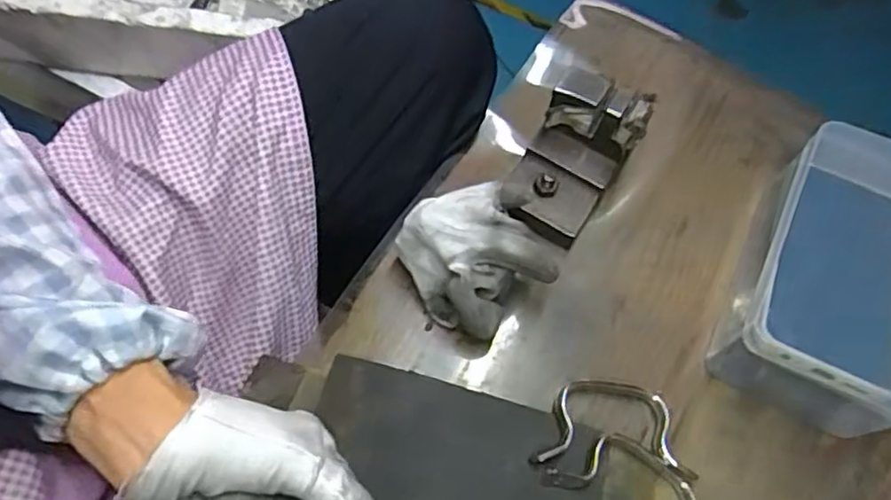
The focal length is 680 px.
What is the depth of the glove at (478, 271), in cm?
43.1
